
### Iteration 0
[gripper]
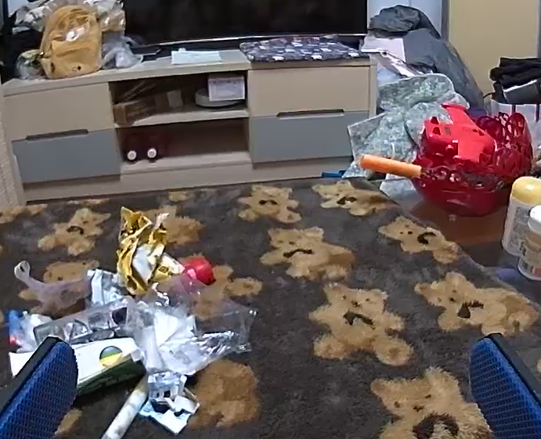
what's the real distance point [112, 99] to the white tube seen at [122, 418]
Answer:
About 1.6 m

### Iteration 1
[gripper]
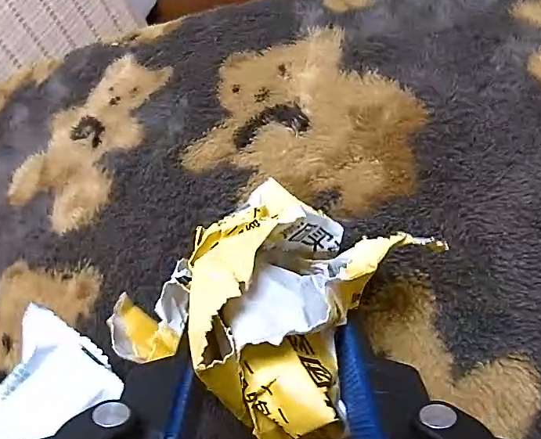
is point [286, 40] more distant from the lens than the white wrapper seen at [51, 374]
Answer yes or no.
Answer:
Yes
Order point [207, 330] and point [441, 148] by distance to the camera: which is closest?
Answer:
Point [207, 330]

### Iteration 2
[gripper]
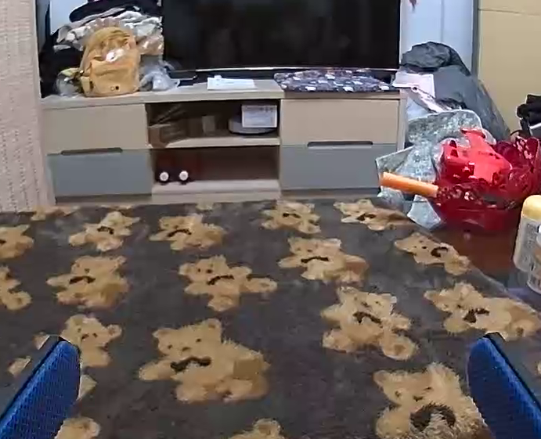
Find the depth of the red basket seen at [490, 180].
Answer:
About 0.7 m
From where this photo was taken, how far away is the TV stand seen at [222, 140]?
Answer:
About 1.9 m
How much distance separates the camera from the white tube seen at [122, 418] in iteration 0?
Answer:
About 0.4 m
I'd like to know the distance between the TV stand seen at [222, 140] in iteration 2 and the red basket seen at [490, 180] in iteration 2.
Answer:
About 1.3 m
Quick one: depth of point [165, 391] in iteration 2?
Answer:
About 0.4 m
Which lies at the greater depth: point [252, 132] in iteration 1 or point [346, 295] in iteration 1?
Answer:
Point [252, 132] in iteration 1
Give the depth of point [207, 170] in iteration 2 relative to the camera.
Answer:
About 2.0 m
